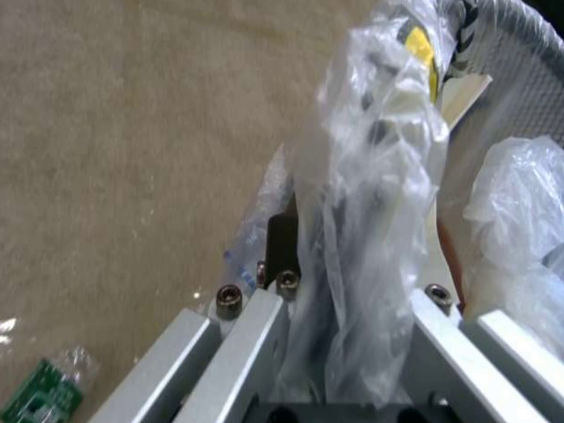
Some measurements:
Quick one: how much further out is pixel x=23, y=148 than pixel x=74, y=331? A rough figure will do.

Approximately 0.07 meters.

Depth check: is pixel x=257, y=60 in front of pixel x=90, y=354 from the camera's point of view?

Nope.

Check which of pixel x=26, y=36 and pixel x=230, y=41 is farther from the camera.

Pixel x=230, y=41.

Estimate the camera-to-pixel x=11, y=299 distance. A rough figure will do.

Approximately 0.37 meters.

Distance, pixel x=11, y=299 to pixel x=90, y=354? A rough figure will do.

Approximately 0.11 meters.

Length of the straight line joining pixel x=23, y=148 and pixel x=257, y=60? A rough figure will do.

Approximately 0.50 meters.

